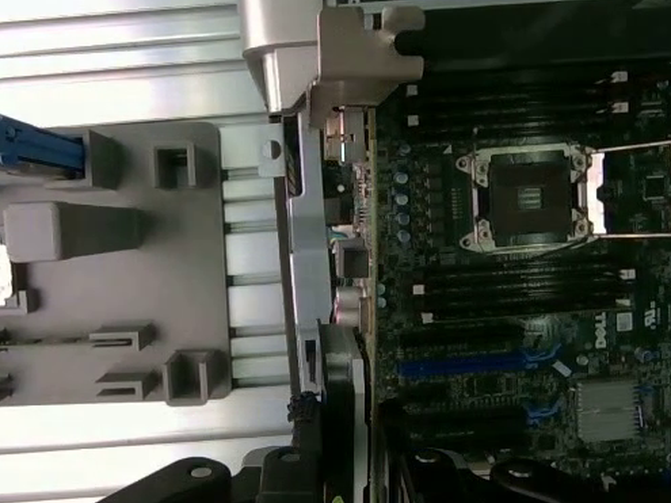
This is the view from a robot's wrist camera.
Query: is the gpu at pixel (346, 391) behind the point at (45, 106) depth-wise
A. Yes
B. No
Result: B.
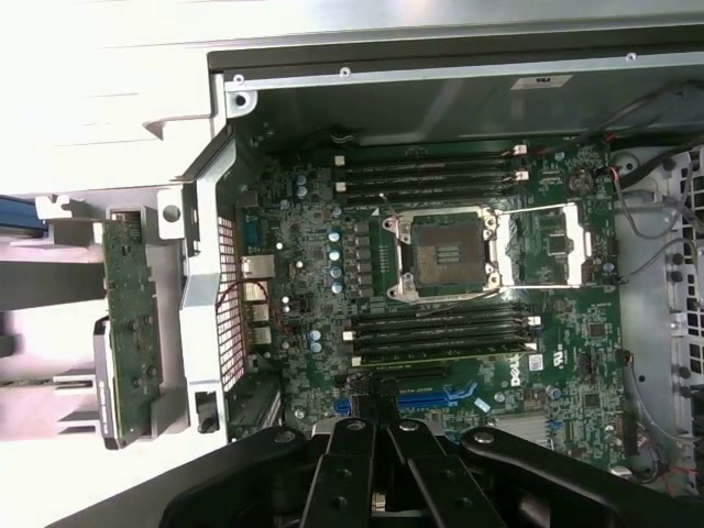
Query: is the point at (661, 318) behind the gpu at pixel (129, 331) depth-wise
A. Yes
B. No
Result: A.
